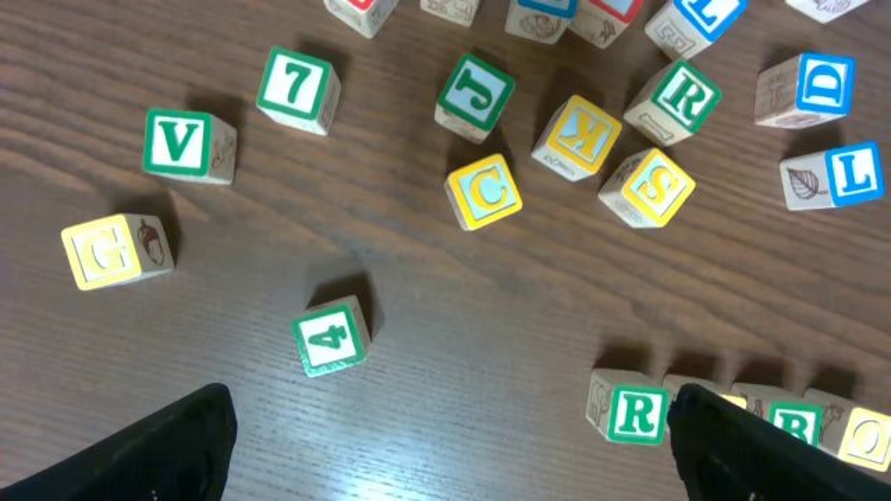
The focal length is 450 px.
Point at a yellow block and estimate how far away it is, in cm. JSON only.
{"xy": [483, 194], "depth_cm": 22.2}
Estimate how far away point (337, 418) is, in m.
0.251
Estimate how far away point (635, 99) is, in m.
0.250
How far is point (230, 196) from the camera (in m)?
0.243
